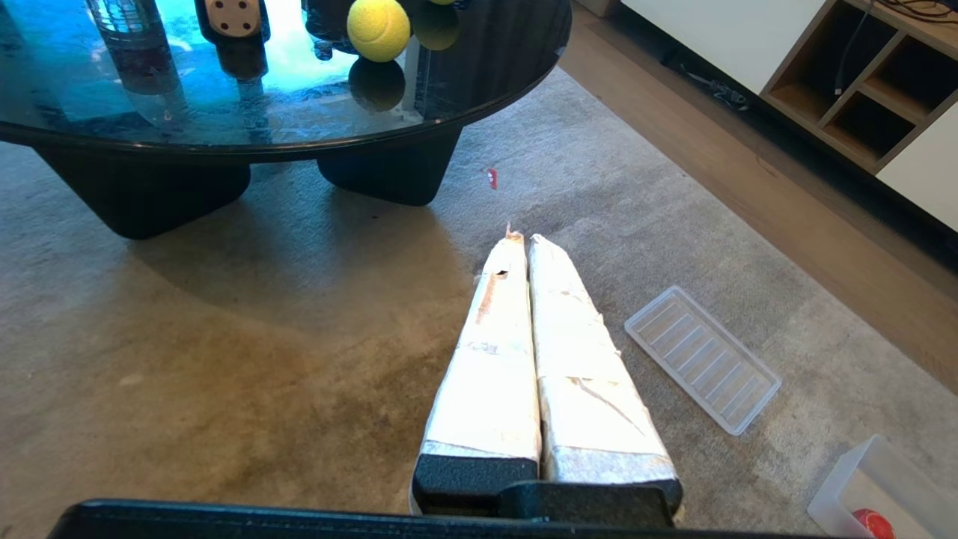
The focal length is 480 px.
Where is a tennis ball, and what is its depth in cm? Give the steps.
Pixel: (379, 28)
Edges: (347, 31), (410, 31)
Size in the image = 410 - 347 = 63 px
Real size ≈ 6.5 cm
Distance = focal length * real size / size in the image = 480 * 6.5 / 63 = 49.5 cm
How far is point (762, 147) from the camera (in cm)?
146.1
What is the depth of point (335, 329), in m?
0.805
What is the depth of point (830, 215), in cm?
131.2
